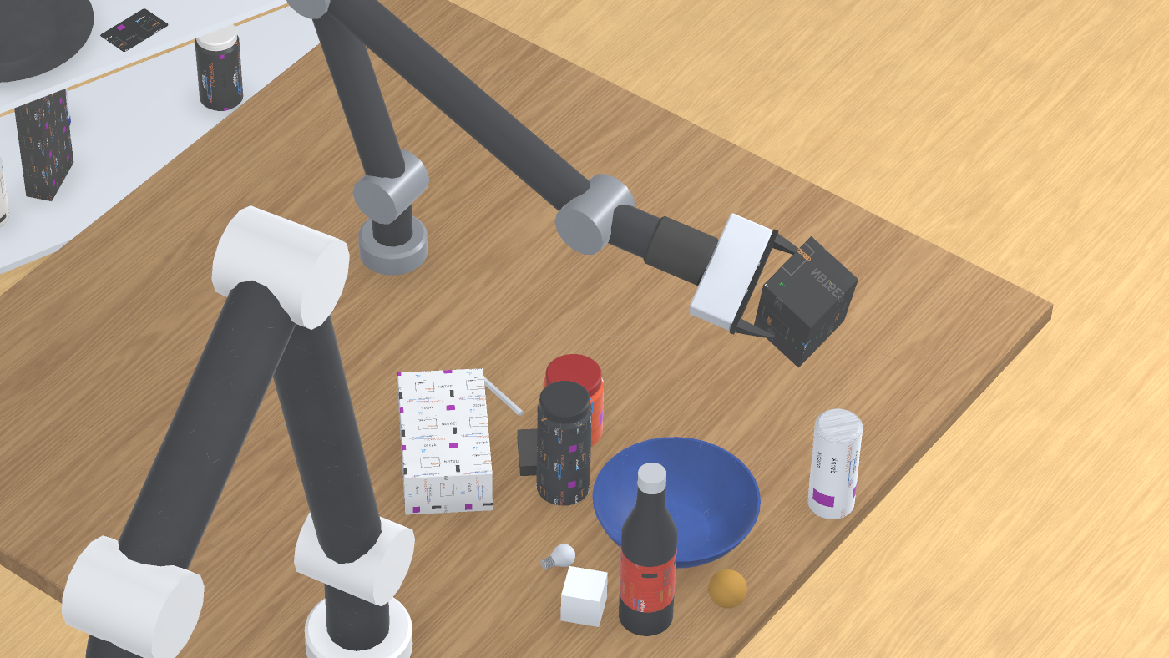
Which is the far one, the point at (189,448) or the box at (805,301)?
the box at (805,301)
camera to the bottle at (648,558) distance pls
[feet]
about 11.8 ft
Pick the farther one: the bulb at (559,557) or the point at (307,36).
the point at (307,36)
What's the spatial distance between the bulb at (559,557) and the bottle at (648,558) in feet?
about 0.6 ft
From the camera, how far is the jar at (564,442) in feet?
about 12.3 ft
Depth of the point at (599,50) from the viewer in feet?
about 17.6 ft
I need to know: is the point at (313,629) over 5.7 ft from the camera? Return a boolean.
true
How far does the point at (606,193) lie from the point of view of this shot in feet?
about 12.4 ft
